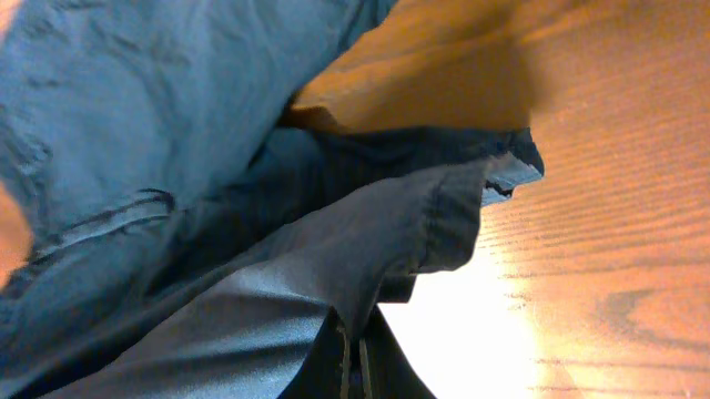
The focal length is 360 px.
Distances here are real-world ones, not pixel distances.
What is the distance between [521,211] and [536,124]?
0.198 feet

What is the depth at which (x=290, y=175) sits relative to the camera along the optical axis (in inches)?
11.91

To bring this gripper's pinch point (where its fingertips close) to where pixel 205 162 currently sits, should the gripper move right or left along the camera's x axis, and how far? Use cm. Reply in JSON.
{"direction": "left", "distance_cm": 12.6}

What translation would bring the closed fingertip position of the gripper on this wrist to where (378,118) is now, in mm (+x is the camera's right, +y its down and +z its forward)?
(21, -95, 179)

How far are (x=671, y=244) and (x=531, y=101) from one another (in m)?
0.128

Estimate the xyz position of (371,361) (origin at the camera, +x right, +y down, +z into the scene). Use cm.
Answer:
(0.4, 3.0, 6.6)

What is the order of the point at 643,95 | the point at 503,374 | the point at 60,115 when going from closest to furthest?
the point at 643,95 < the point at 503,374 < the point at 60,115

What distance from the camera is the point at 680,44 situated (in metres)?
0.212

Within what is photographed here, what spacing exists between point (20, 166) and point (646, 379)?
556mm

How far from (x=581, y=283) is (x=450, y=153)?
0.129 metres

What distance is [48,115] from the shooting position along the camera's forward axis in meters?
0.322

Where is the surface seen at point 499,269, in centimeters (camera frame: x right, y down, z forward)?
(10.9, 5.3, 26.5)

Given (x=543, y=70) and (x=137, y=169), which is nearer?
(x=543, y=70)

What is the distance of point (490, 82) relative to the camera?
0.246m

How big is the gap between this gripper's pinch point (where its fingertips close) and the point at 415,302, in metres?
0.205

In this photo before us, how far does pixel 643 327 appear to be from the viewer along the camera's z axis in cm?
24.2

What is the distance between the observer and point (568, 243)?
24.8 centimetres

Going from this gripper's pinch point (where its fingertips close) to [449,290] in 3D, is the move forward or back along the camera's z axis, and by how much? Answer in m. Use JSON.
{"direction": "forward", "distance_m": 0.183}

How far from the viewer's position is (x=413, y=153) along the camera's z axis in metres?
0.266

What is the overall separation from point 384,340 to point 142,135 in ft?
1.044

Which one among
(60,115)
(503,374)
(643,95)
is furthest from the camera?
(60,115)

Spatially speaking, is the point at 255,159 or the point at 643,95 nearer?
the point at 643,95

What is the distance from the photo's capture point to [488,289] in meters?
0.270

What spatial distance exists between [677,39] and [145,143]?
15.39 inches

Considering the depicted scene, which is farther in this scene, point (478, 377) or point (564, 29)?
point (478, 377)

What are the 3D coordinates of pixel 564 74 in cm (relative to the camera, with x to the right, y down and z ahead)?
(13.8, -8.0, 23.2)

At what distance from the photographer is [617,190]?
0.234 meters
